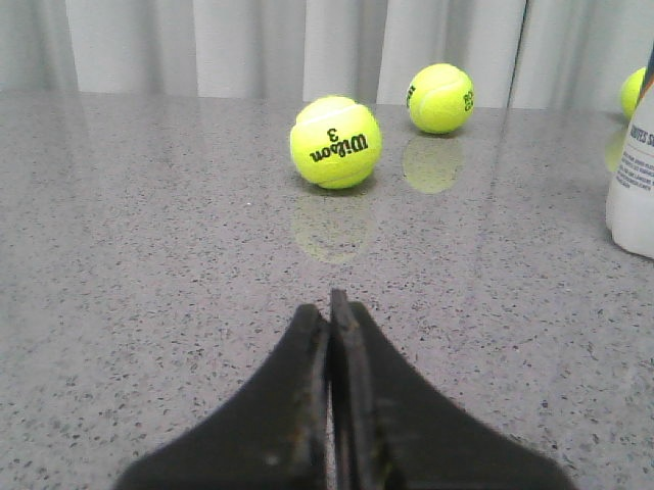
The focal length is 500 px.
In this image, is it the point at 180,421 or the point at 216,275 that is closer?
the point at 180,421

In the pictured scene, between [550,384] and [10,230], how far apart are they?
328 mm

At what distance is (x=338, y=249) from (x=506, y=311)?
0.343 feet

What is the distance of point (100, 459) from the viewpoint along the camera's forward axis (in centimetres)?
17.5

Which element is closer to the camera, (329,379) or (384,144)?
(329,379)

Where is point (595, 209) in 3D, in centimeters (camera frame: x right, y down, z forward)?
(19.2, -0.9, 36.3)

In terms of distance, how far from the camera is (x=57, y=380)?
209mm

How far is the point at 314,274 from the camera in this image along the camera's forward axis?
28.5cm

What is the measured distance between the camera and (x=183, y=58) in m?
0.637

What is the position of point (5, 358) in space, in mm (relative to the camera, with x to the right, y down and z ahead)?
(-141, 60, 220)

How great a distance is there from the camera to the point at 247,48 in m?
0.625

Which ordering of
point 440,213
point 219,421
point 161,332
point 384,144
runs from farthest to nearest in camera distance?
point 384,144
point 440,213
point 161,332
point 219,421

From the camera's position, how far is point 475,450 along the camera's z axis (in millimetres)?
64

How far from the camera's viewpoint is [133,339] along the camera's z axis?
0.232 m

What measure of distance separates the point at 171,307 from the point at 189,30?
46.8 cm

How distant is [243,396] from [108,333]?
0.601ft

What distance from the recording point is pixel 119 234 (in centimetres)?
32.6

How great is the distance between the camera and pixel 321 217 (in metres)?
0.349

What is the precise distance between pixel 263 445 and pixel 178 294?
0.699ft

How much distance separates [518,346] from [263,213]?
0.194 meters

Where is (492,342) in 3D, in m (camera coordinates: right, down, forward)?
(0.076, 0.055, 0.232)

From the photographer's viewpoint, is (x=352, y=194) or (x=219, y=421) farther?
(x=352, y=194)

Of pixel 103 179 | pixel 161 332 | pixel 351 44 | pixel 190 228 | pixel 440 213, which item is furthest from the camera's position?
pixel 351 44
